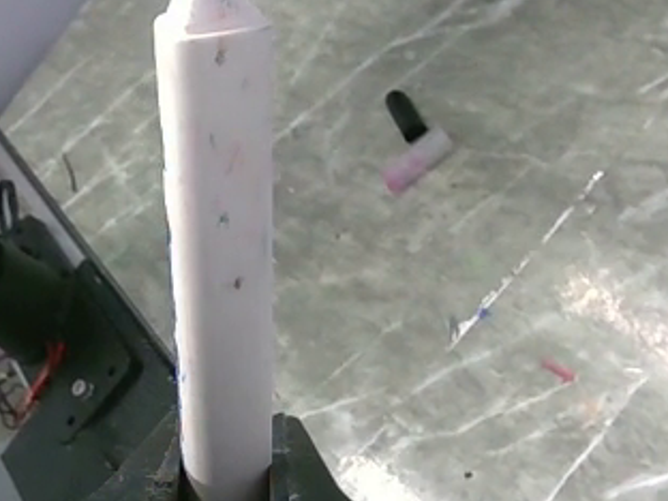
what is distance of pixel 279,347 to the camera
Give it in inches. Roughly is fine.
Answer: 17
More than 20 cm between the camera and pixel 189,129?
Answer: No
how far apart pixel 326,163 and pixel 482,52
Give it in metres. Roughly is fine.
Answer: 0.10
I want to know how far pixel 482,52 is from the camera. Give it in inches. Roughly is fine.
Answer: 18
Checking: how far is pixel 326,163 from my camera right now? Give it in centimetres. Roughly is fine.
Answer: 48
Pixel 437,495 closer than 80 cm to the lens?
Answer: Yes
